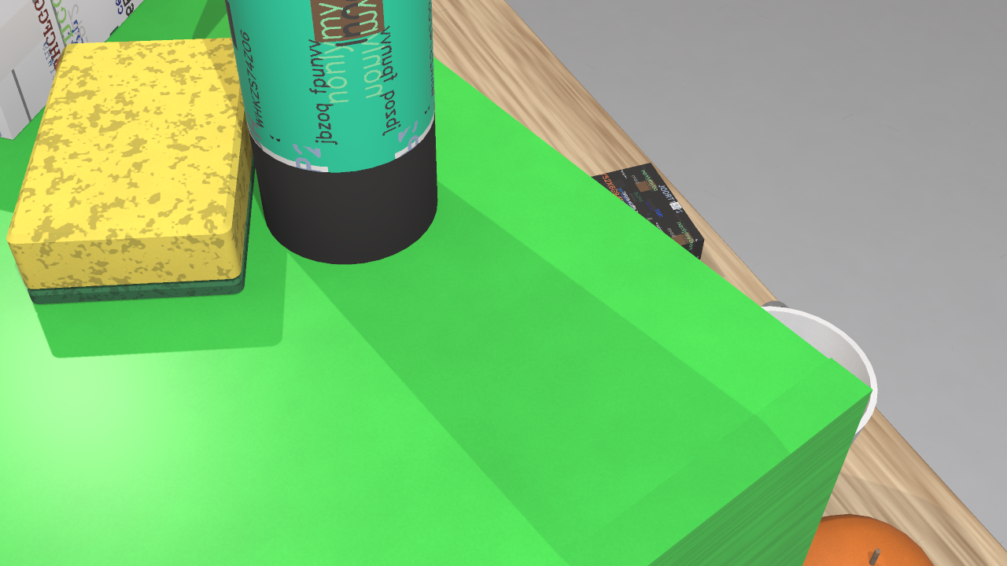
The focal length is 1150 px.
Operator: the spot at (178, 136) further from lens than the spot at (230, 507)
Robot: yes
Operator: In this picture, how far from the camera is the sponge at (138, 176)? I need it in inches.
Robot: It's about 14.3 inches away.
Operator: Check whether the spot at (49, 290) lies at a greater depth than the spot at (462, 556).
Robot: yes
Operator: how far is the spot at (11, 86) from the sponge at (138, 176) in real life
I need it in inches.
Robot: Close to 3.4 inches.
